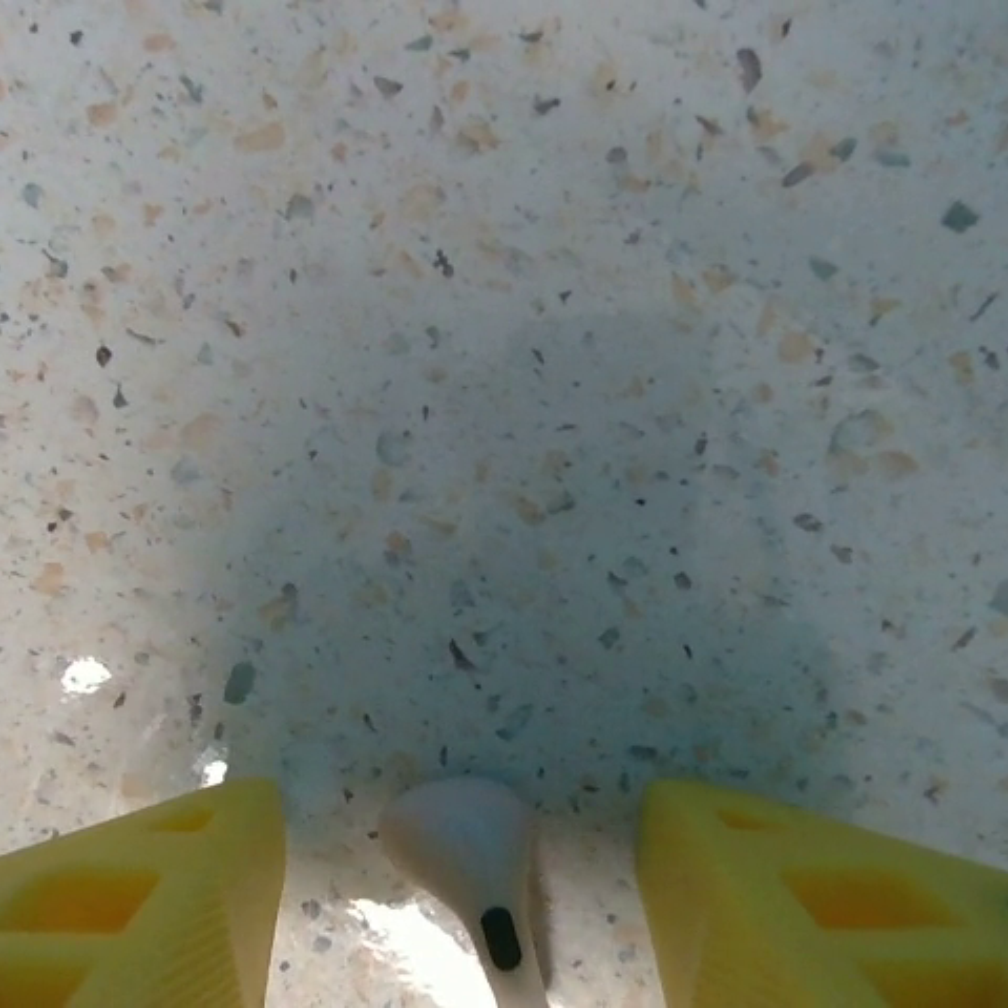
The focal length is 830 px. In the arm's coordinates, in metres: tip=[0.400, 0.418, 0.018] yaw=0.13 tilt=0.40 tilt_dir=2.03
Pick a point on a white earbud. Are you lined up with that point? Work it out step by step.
White earbud: pixel (471, 851)
Going straight down, the gripper lands at: (460, 817)
Error right in the image ≈ 0.002 m
Error up in the image ≈ 0.000 m
Image right, in the arm's axes = (cos(yaw), sin(yaw)) = (cos(0.13), sin(0.13)) = (0.992, 0.130)
Image up, in the arm's axes = (-sin(yaw), cos(yaw)) = (-0.130, 0.992)
Move = error right × image right + error up × image up = 0.002 × (0.992, 0.130) + 0.000 × (-0.130, 0.992) = (0.002, 0.000) m
Target = tip + move = (0.400, 0.418) + (0.002, 0.000) = (0.402, 0.418) m
Length of the move = √(0.002² + 0.000²) = 0.002 m
Lined up (within 0.02 m)? 0.002 < 0.02, so yes
